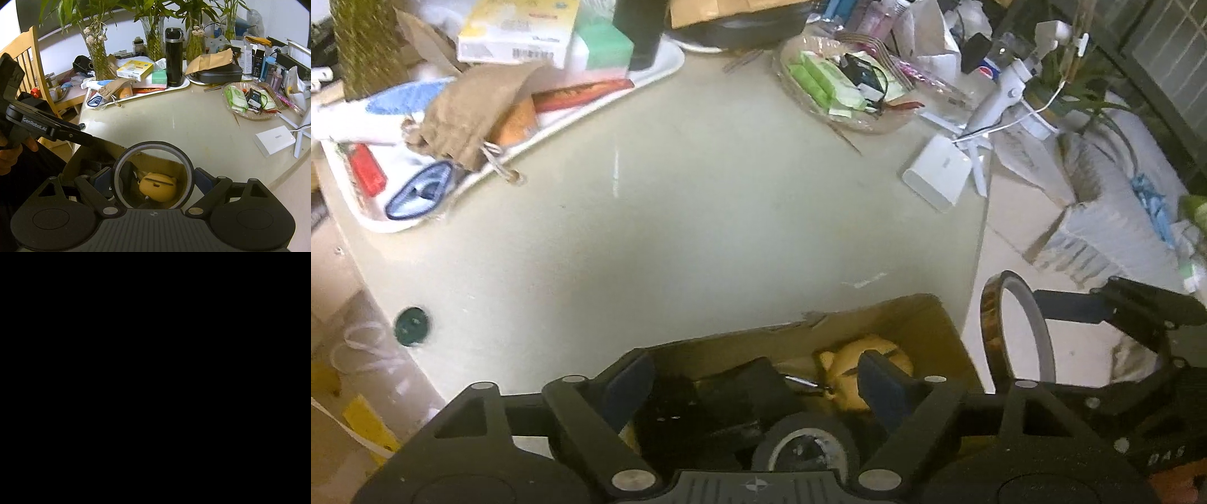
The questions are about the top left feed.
### which is nearer, the white box near (275, 140) or the black flask near (173, 58)
A. the black flask B. the white box
B.

### Measure the width of the yellow case near (158, 189) from the image.
A. 18 mm B. 9 mm C. 70 mm D. 35 mm
C.

### Please tell me the depth of the cloth pouch near (114, 86) as seen from the camera.
A. 1278 mm B. 2094 mm C. 781 mm D. 477 mm
D.

